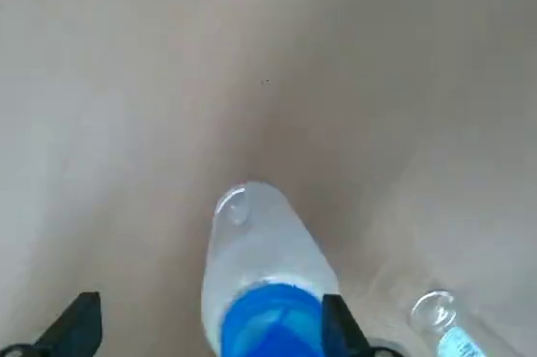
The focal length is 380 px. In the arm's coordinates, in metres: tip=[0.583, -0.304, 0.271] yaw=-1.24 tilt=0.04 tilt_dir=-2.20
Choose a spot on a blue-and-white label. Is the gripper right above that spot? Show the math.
Blue-and-white label: at (452, 343)
Where the gripper would land: (225, 186)
Error right in the image ~ 0.225 m
Error up in the image ~ -0.148 m
Image right, in the arm's axes = (cos(yaw), sin(yaw)) = (cos(-1.24), sin(-1.24)) = (0.325, -0.946)
Image up, in the arm's axes = (-sin(yaw), cos(yaw)) = (0.946, 0.325)
Move = error right * image right + error up * image up = 0.225 * (0.325, -0.946) + (-0.148) * (0.946, 0.325) = (-0.067, -0.261) m
Goal = tip + move = (0.583, -0.304) + (-0.067, -0.261) = (0.516, -0.565) m
Distance to move = sqrt((-0.067)**2 + (-0.261)**2) = 0.269 m
Lined up (within 0.02 m)? 0.269 >= 0.02, so no
